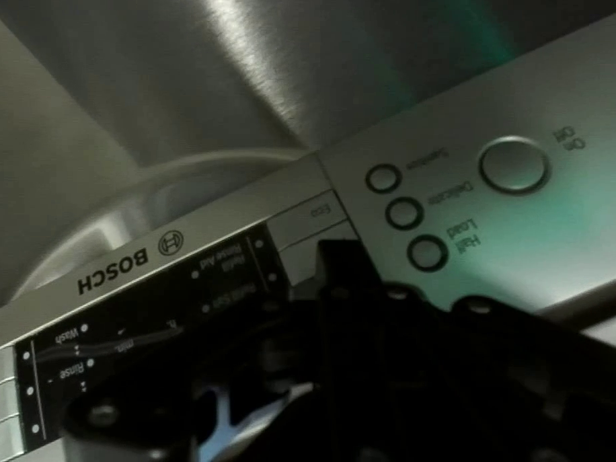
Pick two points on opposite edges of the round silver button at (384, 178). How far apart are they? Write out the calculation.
Actual span ≈ 1.3 cm
Edge pixels: (365, 178), (401, 178)
Span in pixels = 401 - 365 = 36 px
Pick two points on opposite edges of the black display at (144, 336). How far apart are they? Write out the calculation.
Actual span ≈ 11.8 cm
Edge pixels: (20, 399), (282, 267)
Span in pixels = √((282 - 20)² + (399 - 267)²) = 293 px
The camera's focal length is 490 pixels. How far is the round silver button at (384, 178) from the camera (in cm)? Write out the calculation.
Distance = focal length · actual span / span in pixels = 490 · 1.3 / 36 = 17.7 cm
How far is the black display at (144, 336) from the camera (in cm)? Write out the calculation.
Distance = focal length · actual span / span in pixels = 490 · 11.8 / 293 = 19.7 cm
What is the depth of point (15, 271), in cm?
25.7
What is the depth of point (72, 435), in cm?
7.9
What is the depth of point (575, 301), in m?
0.155
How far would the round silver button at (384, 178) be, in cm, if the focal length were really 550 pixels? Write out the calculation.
Distance = focal length · actual span / span in pixels = 550 · 1.3 / 36 = 19.9 cm
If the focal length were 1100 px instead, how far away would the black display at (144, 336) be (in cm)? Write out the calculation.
Distance = focal length · actual span / span in pixels = 1100 · 11.8 / 293 = 44.3 cm
